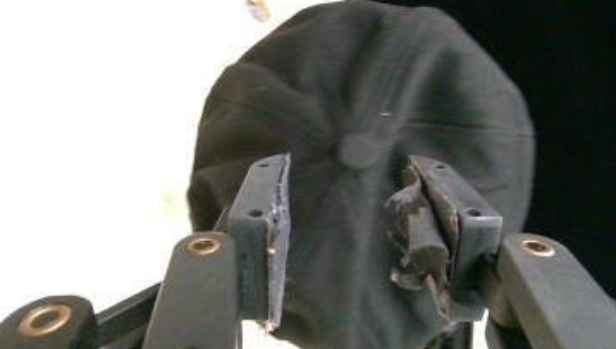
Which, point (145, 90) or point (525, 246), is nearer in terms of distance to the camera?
point (525, 246)

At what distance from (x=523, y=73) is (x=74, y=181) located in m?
1.094

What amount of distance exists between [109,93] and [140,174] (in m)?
0.077

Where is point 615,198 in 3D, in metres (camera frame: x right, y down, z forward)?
(0.787, 0.062, 0.931)

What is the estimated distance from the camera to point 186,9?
416 millimetres

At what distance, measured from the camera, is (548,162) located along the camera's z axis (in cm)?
101.4

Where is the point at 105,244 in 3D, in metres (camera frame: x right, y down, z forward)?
(-0.164, 0.057, 0.306)

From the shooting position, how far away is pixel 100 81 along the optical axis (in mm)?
333

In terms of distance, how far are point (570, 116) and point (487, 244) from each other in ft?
3.645

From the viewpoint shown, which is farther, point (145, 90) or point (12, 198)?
point (145, 90)

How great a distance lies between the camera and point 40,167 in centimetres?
28.8

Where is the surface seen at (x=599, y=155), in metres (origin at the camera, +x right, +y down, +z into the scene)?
(0.750, -0.049, 0.934)

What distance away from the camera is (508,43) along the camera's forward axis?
102.0 cm

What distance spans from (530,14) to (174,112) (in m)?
1.021

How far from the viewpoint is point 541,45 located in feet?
3.198

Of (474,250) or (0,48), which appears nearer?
(474,250)

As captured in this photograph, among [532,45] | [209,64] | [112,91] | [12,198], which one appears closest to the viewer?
[12,198]

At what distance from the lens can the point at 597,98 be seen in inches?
36.06

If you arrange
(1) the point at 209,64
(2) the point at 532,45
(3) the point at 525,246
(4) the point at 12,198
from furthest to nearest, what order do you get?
(2) the point at 532,45
(1) the point at 209,64
(4) the point at 12,198
(3) the point at 525,246

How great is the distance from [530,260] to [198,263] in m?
0.059

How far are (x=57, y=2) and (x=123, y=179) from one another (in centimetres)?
16.3

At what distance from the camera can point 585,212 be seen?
0.978 meters

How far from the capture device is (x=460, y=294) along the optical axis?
81 mm
